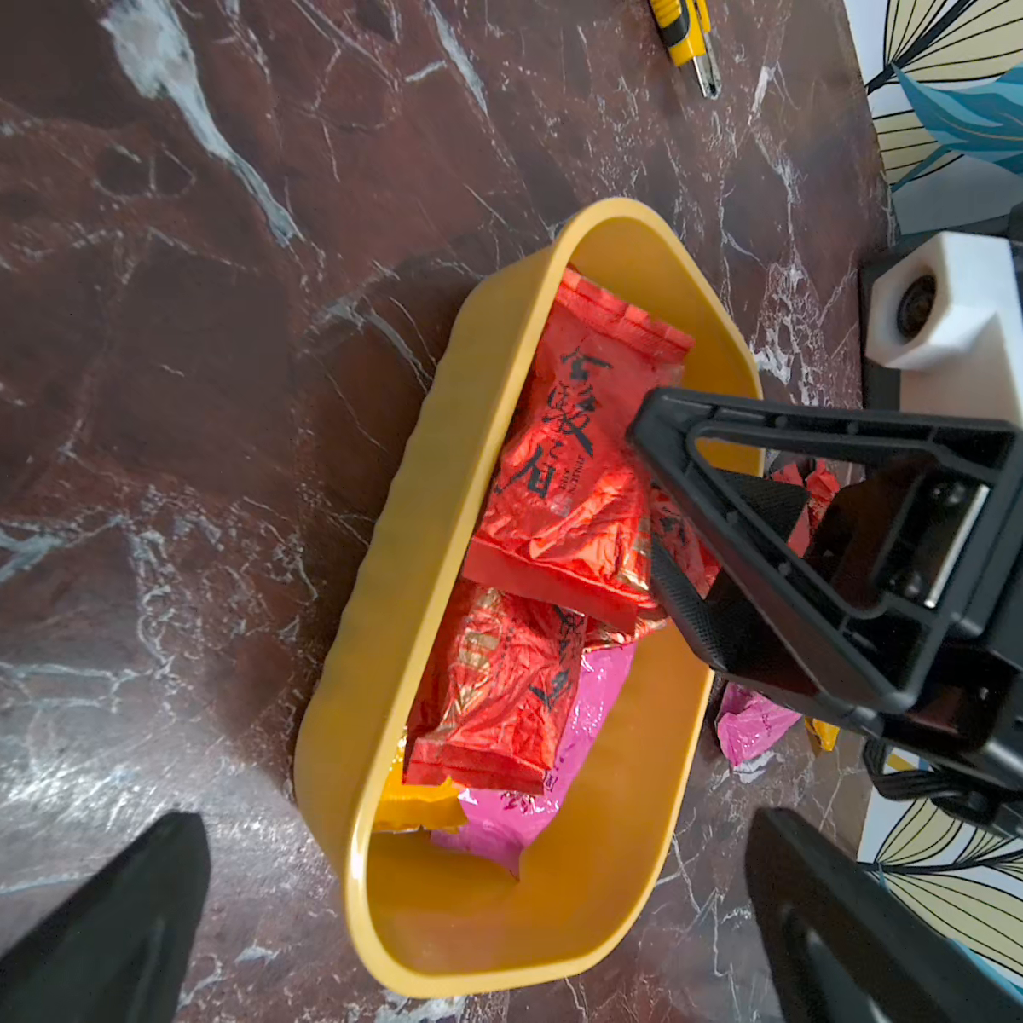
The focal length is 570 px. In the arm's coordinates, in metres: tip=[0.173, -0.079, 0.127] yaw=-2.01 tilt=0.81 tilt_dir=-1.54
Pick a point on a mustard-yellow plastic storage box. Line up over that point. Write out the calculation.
Mustard-yellow plastic storage box: at (452, 928)
Spot straight below the gripper: (221, 644)
Gap right in the picture ≈ 0.051 m
Gap up in the picture ≈ -0.092 m
Picture right, in the arm's axes = (cos(yaw), sin(yaw)) = (cos(-2.01), sin(-2.01)) = (-0.425, -0.905)
Picture up, in the arm's axes = (-sin(yaw), cos(yaw)) = (0.905, -0.425)
Move = gap right × picture right + gap up × picture up = 0.051 × (-0.425, -0.905) + (-0.092) × (0.905, -0.425) = (-0.105, -0.007) m
Target = tip + move = (0.173, -0.079) + (-0.105, -0.007) = (0.068, -0.086) m
Length of the move = √((-0.105)² + (-0.007)²) = 0.105 m
Lined up already (within 0.02 m)? 0.105 ≥ 0.02, so no
